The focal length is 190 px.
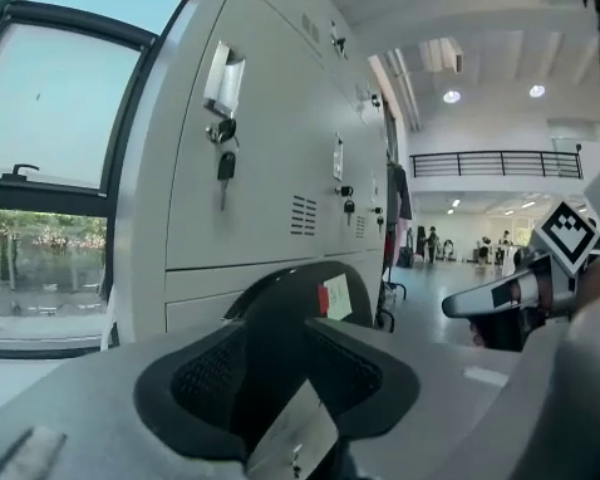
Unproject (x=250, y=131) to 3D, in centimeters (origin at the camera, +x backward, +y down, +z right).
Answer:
(-19.4, -12.7, -5.5)

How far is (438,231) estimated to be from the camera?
5906 mm

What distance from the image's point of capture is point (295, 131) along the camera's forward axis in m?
0.262

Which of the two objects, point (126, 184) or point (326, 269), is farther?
point (326, 269)

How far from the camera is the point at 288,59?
0.765ft

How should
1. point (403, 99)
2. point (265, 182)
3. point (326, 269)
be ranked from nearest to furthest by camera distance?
point (265, 182) → point (326, 269) → point (403, 99)

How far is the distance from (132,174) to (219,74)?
0.457ft

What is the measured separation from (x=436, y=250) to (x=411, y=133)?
4.153 meters

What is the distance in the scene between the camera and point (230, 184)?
182mm

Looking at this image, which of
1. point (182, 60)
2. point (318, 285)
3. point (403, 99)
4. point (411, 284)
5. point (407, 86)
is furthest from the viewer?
point (403, 99)

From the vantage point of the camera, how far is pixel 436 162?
5.564 metres

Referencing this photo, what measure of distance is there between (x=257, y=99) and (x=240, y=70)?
0.042m

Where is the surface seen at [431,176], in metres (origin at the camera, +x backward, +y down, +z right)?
(-5.709, -2.043, 4.488)

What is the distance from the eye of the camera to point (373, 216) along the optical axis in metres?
0.644

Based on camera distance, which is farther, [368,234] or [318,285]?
[368,234]

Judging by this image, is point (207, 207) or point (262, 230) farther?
point (262, 230)

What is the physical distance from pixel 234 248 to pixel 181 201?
0.245 ft

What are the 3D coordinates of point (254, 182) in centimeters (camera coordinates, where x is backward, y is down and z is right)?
(-20.8, -6.7, -5.2)

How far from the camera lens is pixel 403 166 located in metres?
5.383

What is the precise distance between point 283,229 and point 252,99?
0.567ft

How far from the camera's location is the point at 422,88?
4.323m

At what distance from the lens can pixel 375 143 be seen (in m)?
0.655

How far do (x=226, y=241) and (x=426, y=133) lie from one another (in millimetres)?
7941
